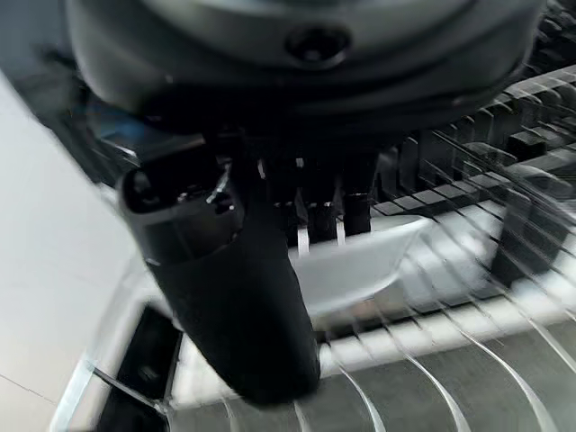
Could you figure out which of the spot at pixel (x=260, y=256) and the spot at pixel (x=316, y=275) is farther away? The spot at pixel (x=316, y=275).
Give me the depth of the spot at pixel (x=229, y=344). In centimetres, please. Say it as you would aloud. Seven centimetres.
I want to know how far the spot at pixel (x=7, y=391) is from the camera. In centimetres, please. Say it as you would aloud. Forty-two centimetres.
How far off is the spot at pixel (x=16, y=118) from whoever took this picture in centimetres? Say it as you would aloud. Twenty-one centimetres.
How far away from the viewer does the spot at pixel (x=384, y=67) sit in centimetres? Say it as you would aloud. Four centimetres.
What distance is there between the spot at pixel (x=7, y=391) and the spot at pixel (x=260, y=256) in centimetres? Say it as you would aloud. Sixty-two centimetres.
